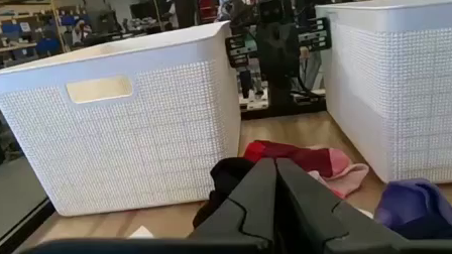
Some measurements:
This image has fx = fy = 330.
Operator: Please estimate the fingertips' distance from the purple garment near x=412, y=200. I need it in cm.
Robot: About 27.3 cm.
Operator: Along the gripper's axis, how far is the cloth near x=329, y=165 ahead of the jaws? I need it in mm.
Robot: 299 mm more.
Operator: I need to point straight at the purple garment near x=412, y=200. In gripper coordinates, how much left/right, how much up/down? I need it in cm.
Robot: Move the gripper 15.4 cm right and 13.3 cm down.
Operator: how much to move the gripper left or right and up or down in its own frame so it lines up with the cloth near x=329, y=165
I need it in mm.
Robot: The alignment correction needed for the cloth near x=329, y=165 in the gripper frame is 100 mm right and 158 mm down.
